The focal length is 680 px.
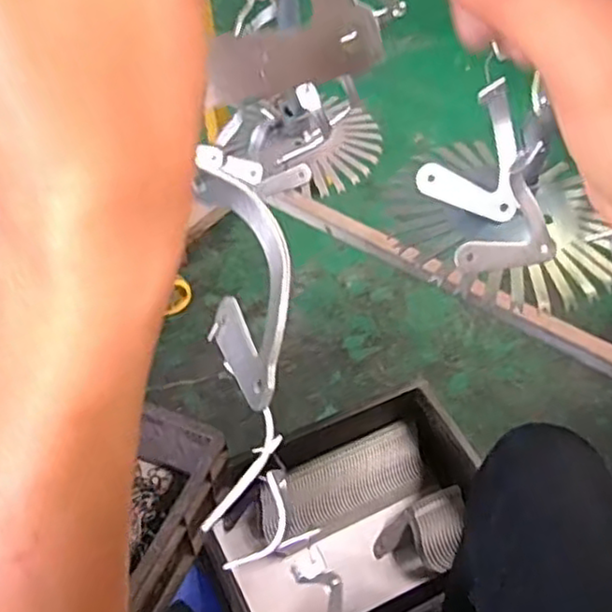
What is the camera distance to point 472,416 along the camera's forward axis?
1.14 m

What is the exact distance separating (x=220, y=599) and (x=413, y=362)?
0.55 m

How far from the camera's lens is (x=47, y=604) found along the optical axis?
0.540 feet

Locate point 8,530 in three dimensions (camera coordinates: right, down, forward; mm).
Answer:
(-73, 55, 162)

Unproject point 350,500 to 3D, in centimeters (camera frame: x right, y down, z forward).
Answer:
(5.8, 25.1, 85.2)

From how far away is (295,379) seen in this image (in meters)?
1.17

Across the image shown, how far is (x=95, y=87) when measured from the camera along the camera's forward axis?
145 mm

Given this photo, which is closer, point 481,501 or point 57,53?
point 57,53

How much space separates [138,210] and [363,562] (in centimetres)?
76.6

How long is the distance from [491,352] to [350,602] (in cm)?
55.0

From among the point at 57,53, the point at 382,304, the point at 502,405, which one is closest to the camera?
the point at 57,53

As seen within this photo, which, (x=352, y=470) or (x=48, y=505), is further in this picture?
(x=352, y=470)

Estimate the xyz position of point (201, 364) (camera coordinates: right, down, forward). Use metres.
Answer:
(-0.186, 0.107, 1.213)

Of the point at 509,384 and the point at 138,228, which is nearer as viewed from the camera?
the point at 138,228

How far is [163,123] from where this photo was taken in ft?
0.51

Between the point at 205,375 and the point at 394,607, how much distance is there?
0.57 meters

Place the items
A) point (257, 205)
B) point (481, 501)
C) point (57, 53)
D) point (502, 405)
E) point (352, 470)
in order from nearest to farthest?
1. point (57, 53)
2. point (257, 205)
3. point (481, 501)
4. point (352, 470)
5. point (502, 405)

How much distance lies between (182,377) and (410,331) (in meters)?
0.41

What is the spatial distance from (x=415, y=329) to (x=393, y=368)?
0.09 m

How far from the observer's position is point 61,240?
153 millimetres

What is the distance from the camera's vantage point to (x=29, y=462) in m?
0.16

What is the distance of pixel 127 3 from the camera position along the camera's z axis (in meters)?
0.15

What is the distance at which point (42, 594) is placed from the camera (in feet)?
0.54
